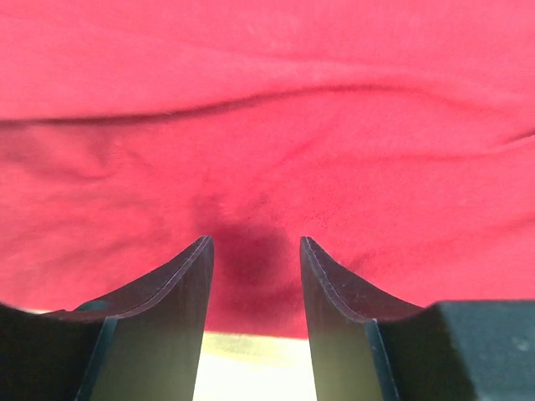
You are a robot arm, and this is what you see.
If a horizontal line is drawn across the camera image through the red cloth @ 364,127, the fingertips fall below it.
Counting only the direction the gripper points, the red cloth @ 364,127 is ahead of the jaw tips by 5.9 centimeters.
